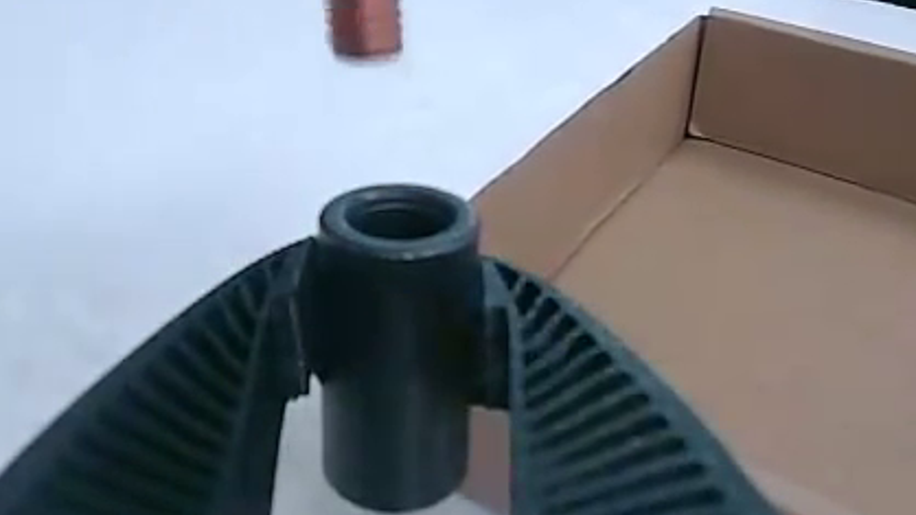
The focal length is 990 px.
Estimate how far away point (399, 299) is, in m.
0.117
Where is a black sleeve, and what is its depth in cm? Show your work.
Position in the image: (397, 356)
Opposite edges: (395, 184), (407, 508)
Apparent size = √((407 - 395)² + (508 - 184)²) = 324 px
Physical size ≈ 4.1 cm
Depth = focal length × physical size / apparent size = 990 × 4.1 / 324 = 12.5 cm
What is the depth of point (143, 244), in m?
0.283
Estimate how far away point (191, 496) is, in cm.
8.8
